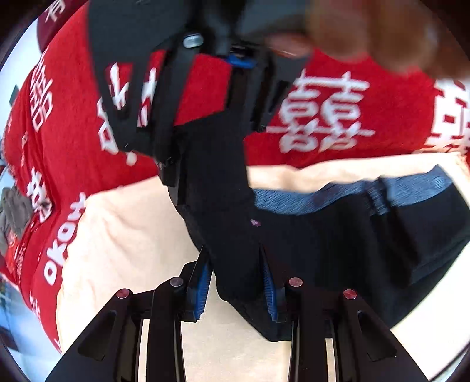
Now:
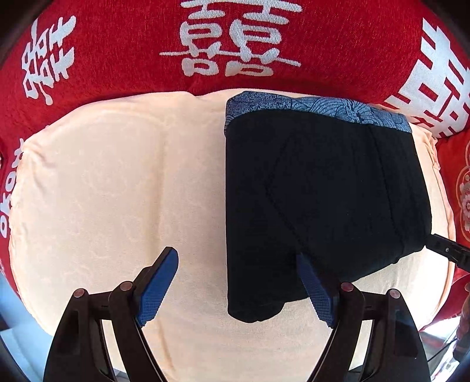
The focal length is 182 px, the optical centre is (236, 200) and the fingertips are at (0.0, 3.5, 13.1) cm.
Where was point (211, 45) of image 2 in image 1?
[308, 123]
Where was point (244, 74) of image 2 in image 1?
[334, 148]
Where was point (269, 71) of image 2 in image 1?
[352, 144]
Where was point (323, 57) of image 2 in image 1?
[387, 123]
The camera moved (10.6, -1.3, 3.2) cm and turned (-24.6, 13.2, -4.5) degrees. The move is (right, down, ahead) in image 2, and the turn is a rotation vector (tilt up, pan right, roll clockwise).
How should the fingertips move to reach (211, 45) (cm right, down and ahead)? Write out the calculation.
In image 1: (308, 123)
Lens distortion: too large to triangulate
Depth ≈ 17.0 cm
Right of the camera ≈ -3.2 cm
Down from the camera ≈ -19.9 cm
Offset = (right, down, depth) − fingertips = (-3.2, -19.9, 17.0) − (0.0, 3.5, 13.1) = (-3.2, -23.4, 3.9) cm
If I closed now, would that point be between the fingertips? no
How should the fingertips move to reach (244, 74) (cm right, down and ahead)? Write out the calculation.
In image 1: (334, 148)
Lens distortion: too large to triangulate
Depth ≈ 20.8 cm
Right of the camera ≈ 1.1 cm
Down from the camera ≈ -17.4 cm
Offset = (right, down, depth) − fingertips = (1.1, -17.4, 20.8) − (0.0, 3.5, 13.1) = (1.1, -20.9, 7.7) cm
If I closed now, would that point be between the fingertips? no
